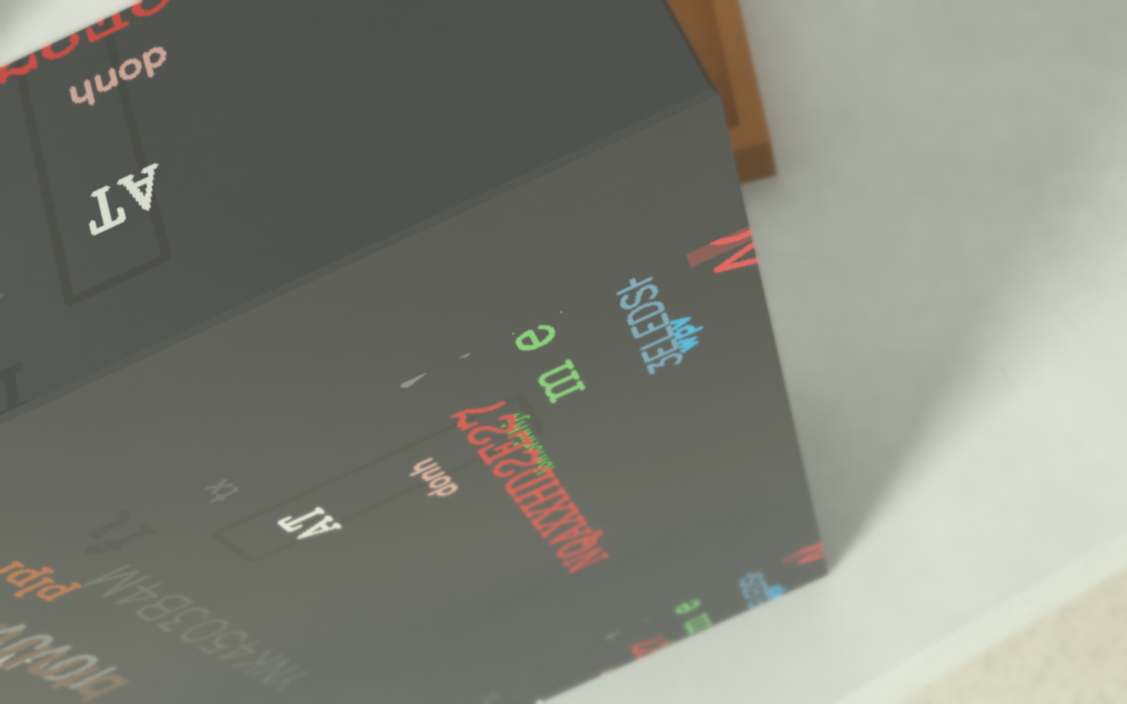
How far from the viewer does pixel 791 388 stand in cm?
37.6

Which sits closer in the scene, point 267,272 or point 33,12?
point 267,272

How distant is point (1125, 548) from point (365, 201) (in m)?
0.244

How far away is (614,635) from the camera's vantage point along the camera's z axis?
33.1 cm

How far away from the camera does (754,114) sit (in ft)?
1.301

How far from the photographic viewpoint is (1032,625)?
1.216 metres

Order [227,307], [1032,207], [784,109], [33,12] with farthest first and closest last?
1. [33,12]
2. [784,109]
3. [1032,207]
4. [227,307]

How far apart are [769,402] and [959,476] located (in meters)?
0.122

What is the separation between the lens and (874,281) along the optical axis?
1.262 ft

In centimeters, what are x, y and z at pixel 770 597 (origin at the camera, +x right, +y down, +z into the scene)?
(5.2, 6.2, 35.0)

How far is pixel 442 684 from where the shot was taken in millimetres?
316

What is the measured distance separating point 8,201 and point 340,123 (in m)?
0.049

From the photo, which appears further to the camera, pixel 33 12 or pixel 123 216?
pixel 33 12

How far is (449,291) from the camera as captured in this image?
0.188 metres

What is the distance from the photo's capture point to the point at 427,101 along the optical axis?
0.600 feet

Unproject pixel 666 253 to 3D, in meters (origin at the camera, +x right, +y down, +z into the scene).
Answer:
(0.015, -0.014, 0.199)

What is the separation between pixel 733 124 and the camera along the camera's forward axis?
1.361 ft

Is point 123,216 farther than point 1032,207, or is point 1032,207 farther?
point 1032,207

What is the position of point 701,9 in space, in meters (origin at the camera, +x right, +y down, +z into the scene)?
(0.043, -0.108, 0.437)

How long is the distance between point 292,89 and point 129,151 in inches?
0.96

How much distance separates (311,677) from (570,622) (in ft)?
0.198

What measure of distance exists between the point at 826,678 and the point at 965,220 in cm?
13.4

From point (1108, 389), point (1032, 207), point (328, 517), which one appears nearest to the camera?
point (328, 517)
